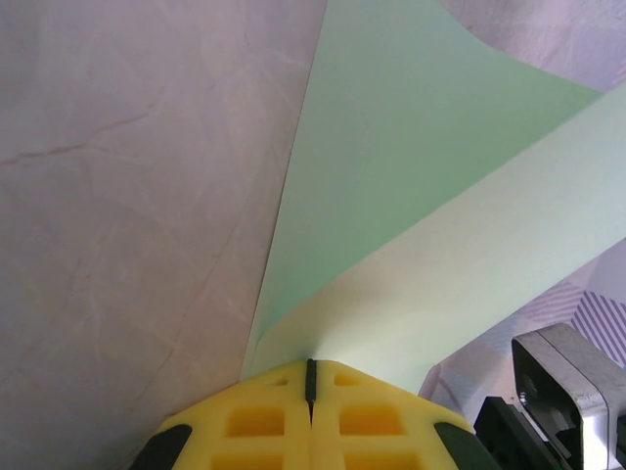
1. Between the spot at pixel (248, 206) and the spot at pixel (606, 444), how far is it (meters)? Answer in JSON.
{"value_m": 0.15}
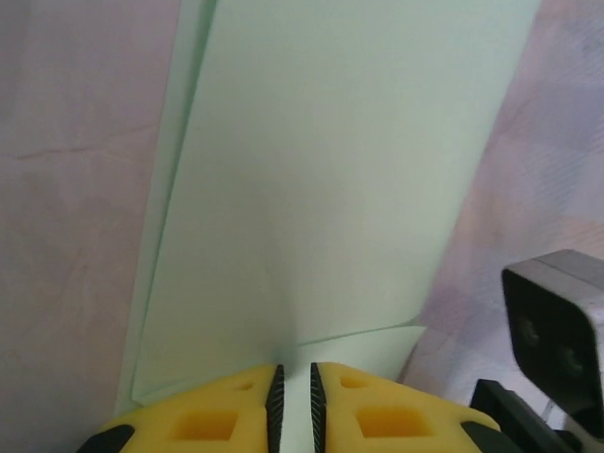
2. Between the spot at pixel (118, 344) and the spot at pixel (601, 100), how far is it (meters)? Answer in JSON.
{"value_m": 0.26}
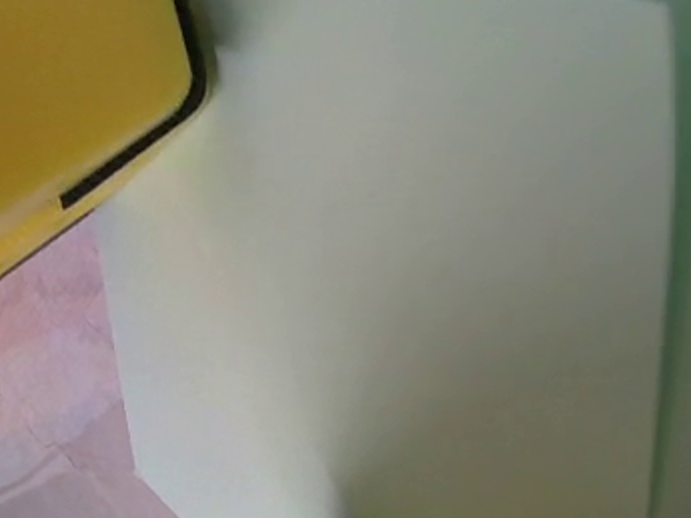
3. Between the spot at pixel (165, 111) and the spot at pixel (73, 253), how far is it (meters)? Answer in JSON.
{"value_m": 0.07}
